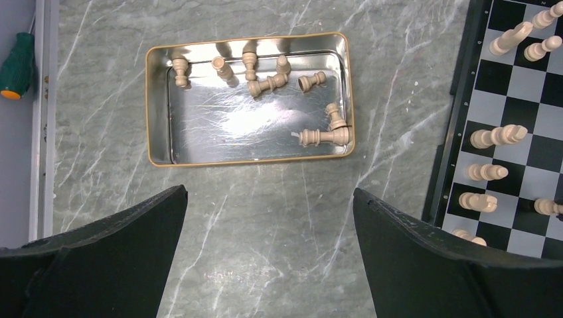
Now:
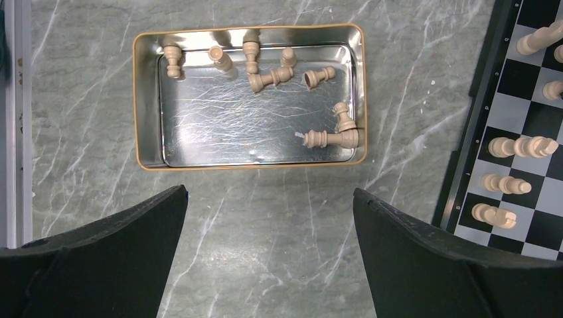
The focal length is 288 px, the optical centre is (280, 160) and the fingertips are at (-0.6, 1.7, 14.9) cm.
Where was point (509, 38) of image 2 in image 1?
[482, 41]
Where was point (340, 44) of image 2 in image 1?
[330, 52]
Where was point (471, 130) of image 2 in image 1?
[453, 124]
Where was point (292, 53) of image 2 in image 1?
[286, 60]
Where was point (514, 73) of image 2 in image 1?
[489, 72]
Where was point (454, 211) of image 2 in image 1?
[442, 201]
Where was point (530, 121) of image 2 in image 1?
[507, 115]
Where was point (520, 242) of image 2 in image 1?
[507, 229]
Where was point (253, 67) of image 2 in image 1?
[252, 75]
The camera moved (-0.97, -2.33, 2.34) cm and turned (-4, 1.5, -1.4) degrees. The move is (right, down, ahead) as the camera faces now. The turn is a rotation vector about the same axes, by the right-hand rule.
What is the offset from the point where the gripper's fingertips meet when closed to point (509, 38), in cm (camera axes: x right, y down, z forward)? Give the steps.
In image 1: (482, 41)
Lens distortion: small
Corrected for the turn = (482, 41) rotated by (4, -1.5, 1.4) degrees = (480, 24)
Shift in x = 480 − 509 = -29 px
Pixels from centre = 480 − 280 = 200 px
Depth = (focal length × move right − pixels from centre × move ahead) ÷ shift = (288 × (-0.97) − 200 × 2.34) ÷ (-29) = (-279.36 − 468) ÷ (-29) = -747.36 ÷ (-29) = 25.8 cm
Right of the camera ≈ 20.8 cm
Down from the camera ≈ -11.1 cm
From the fingertips = (right, down, depth) − fingertips = (20.8, -11.1, 25.8) − (-0.6, 1.7, 14.9) = (21.4, -12.8, 10.9) cm
If I closed now, would that point be between the fingertips? no
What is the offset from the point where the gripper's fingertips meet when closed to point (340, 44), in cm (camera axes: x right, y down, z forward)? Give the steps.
In image 1: (330, 52)
Lens distortion: small, but there's too little parallax to triangulate reliably
Estimated depth ≈ 26.8 cm
Right of the camera ≈ 5.6 cm
Down from the camera ≈ -11.0 cm
From the fingertips = (right, down, depth) − fingertips = (5.6, -11.0, 26.8) − (-0.6, 1.7, 14.9) = (6.2, -12.7, 11.9) cm
If I closed now, would that point be between the fingertips? no
